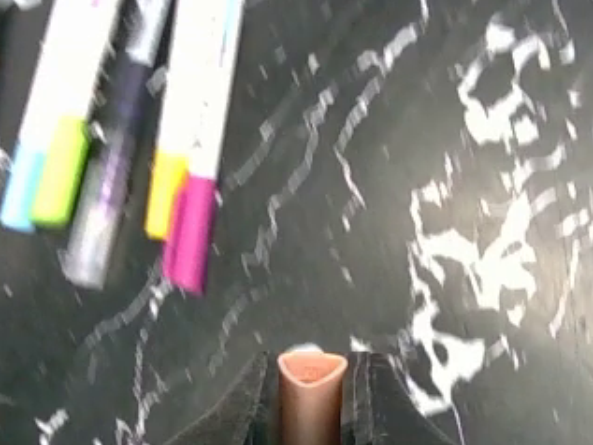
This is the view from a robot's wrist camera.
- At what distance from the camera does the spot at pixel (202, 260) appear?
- Roughly 10.4 in from the viewpoint.
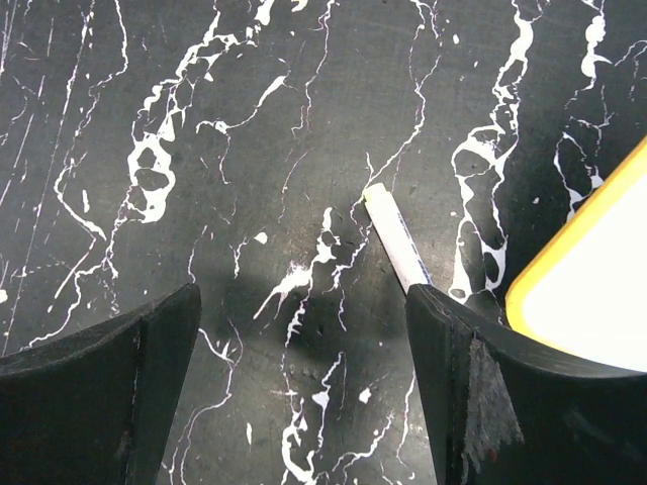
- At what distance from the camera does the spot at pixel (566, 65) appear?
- Roughly 7.3 in from the viewpoint.
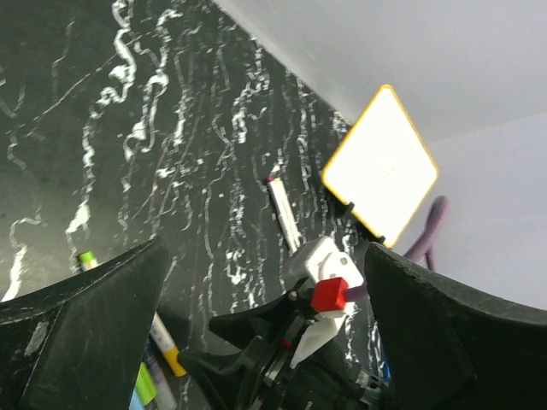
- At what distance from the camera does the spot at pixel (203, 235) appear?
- Roughly 15.0 in from the viewpoint.
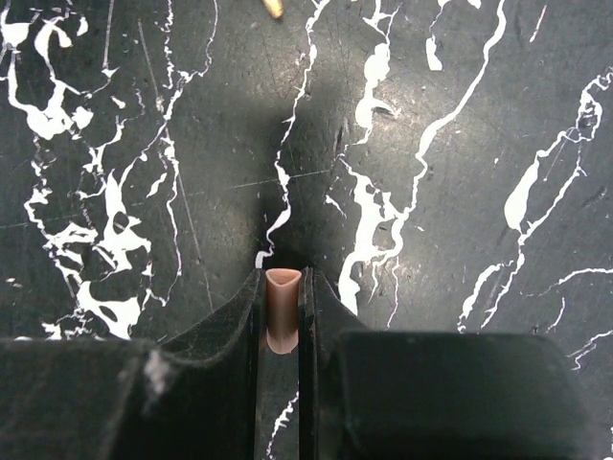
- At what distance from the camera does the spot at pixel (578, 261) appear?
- Roughly 6.0 in from the viewpoint.
